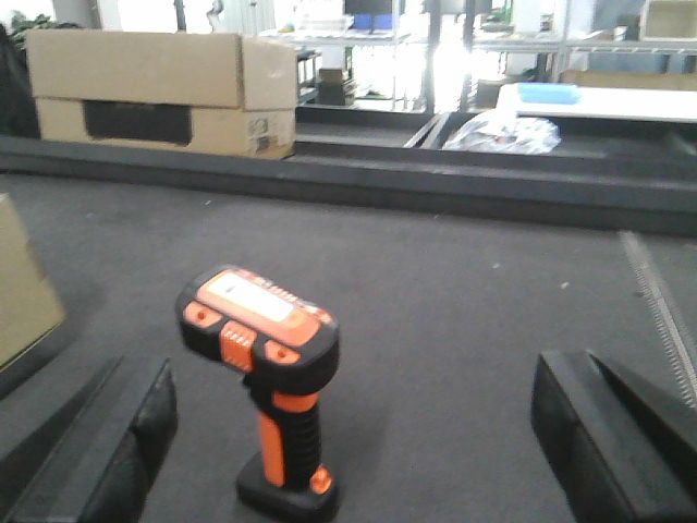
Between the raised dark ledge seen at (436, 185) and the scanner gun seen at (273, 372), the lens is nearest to the scanner gun.
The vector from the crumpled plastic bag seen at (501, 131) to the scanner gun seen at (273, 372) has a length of 1.380 m.
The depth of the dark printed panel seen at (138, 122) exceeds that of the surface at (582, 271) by 0.340 m.
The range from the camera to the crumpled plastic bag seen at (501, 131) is 1.562 m.
